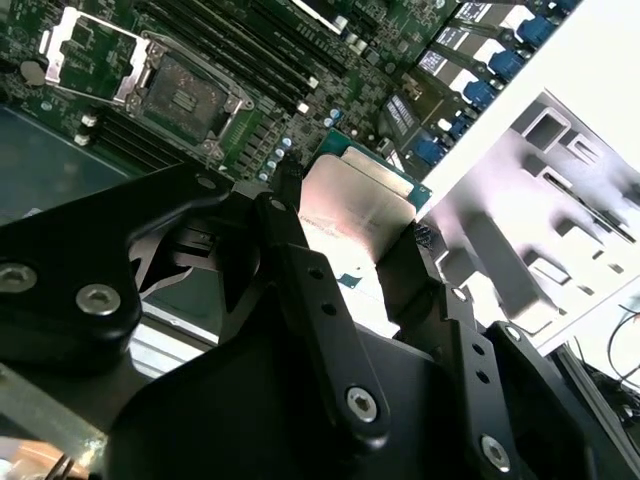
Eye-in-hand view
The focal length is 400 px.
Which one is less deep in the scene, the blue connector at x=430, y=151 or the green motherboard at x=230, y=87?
blue connector
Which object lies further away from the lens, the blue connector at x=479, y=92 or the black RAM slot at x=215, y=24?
black RAM slot
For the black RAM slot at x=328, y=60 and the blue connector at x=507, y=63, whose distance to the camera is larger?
black RAM slot
